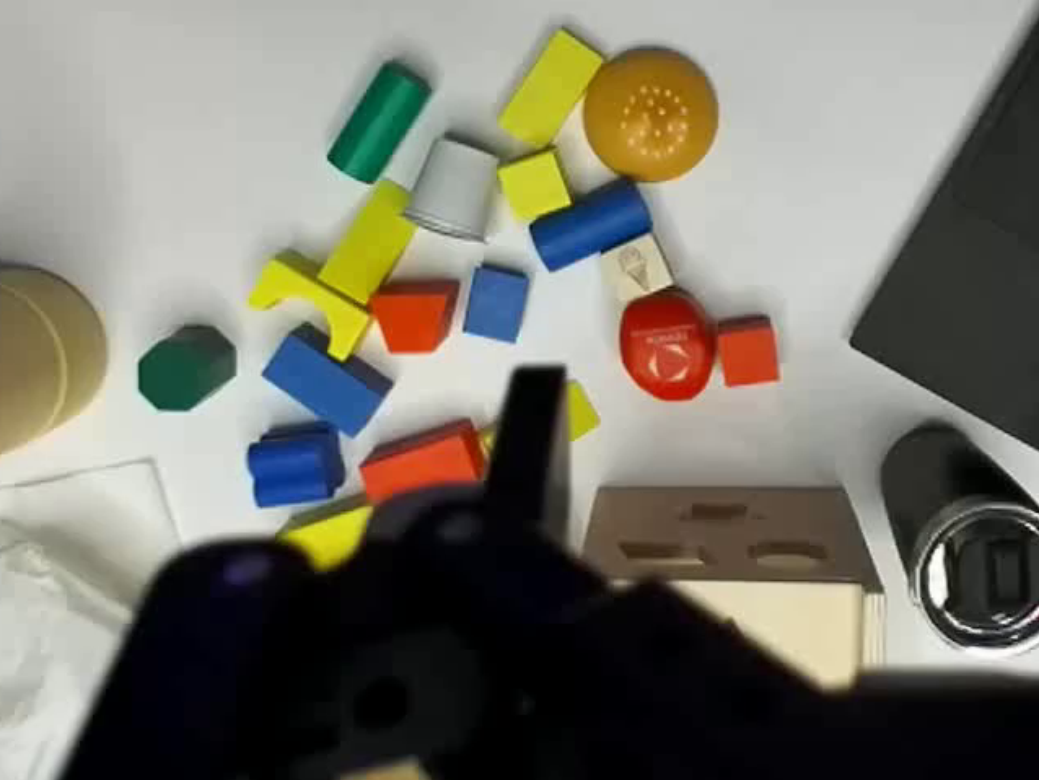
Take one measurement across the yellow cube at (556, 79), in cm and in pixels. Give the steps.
Real span ≈ 6.1 cm
Edge pixels: (517, 139), (581, 43)
Span in the image = √((581 − 517)² + (139 − 43)²) = 115 px
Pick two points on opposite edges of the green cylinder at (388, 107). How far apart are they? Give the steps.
Real span ≈ 6.4 cm
Edge pixels: (347, 174), (411, 71)
Span in the image = √((411 − 347)² + (174 − 71)²) = 121 px
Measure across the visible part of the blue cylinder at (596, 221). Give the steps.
Real span ≈ 6.2 cm
Edge pixels: (536, 247), (644, 201)
Span in the image = √((644 − 536)² + (247 − 201)²) = 117 px
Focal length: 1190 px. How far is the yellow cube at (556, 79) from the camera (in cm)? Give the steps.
Depth = focal length × real span / span in the image = 1190 × 6.1 / 115 = 63.1 cm
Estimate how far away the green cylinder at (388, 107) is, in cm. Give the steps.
Depth = focal length × real span / span in the image = 1190 × 6.4 / 121 = 62.9 cm
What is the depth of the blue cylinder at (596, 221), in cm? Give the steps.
Depth = focal length × real span / span in the image = 1190 × 6.2 / 117 = 63.1 cm
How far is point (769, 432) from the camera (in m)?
0.679
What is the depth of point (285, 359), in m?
0.638
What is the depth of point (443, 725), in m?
0.117
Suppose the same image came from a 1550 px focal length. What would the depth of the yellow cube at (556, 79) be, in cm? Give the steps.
Depth = focal length × real span / span in the image = 1550 × 6.1 / 115 = 82.2 cm
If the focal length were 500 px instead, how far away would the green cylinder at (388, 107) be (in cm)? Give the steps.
Depth = focal length × real span / span in the image = 500 × 6.4 / 121 = 26.4 cm
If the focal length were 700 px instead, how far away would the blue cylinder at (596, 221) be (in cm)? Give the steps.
Depth = focal length × real span / span in the image = 700 × 6.2 / 117 = 37.1 cm
